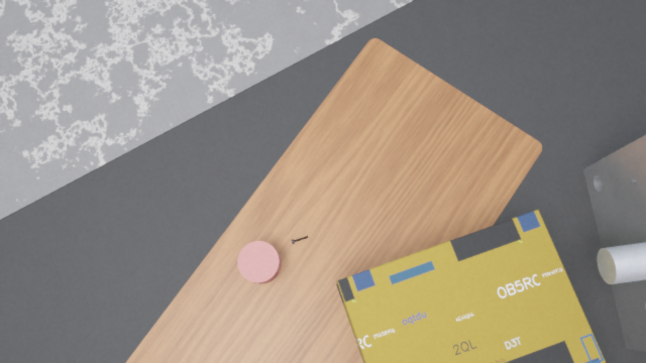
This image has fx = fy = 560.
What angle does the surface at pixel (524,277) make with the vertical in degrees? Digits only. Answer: 90
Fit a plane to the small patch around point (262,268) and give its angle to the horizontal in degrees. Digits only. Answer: 0
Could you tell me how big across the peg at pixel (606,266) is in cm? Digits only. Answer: 2.8
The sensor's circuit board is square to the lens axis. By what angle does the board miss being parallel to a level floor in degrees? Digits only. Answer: 13
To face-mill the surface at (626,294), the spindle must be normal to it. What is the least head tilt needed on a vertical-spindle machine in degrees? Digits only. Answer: 90
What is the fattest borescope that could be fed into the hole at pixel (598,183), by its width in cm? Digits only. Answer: 1.6
